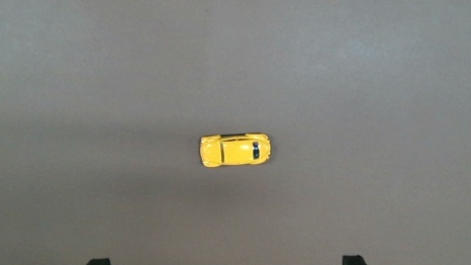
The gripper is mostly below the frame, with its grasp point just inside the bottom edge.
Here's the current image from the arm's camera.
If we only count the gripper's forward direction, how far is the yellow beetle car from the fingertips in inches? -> 15.9
